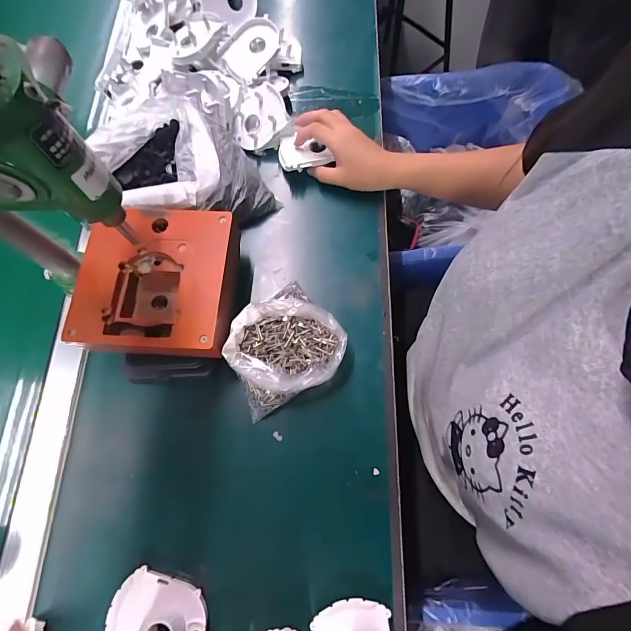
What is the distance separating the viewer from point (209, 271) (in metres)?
0.376

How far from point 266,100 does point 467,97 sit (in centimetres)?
42.6

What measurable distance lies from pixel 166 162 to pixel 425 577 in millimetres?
657

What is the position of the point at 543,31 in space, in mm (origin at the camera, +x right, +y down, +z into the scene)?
(406, -506, 650)

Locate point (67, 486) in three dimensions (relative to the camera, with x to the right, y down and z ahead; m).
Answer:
(-0.253, 0.175, 0.373)

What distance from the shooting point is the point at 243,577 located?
1.139ft

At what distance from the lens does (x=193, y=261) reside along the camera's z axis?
37.8 centimetres

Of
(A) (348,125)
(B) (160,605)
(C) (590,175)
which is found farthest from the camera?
(A) (348,125)

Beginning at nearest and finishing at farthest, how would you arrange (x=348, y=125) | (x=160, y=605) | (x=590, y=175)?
1. (x=590, y=175)
2. (x=160, y=605)
3. (x=348, y=125)

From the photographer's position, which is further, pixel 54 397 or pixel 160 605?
pixel 54 397

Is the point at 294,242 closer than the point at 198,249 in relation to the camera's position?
No

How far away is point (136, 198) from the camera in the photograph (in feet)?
1.317

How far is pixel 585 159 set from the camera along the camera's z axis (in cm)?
23.9

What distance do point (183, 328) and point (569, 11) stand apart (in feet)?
2.541

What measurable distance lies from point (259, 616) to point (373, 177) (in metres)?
0.471

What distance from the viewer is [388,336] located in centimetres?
41.1

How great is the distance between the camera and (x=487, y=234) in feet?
0.994

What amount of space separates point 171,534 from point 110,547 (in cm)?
5.8

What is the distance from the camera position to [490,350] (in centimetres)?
30.0

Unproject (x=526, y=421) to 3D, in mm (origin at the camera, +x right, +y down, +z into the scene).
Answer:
(139, 70, 240)

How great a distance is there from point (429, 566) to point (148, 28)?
885 millimetres

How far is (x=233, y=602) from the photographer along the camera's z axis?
0.338 metres

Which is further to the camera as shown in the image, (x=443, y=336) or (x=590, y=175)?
(x=443, y=336)
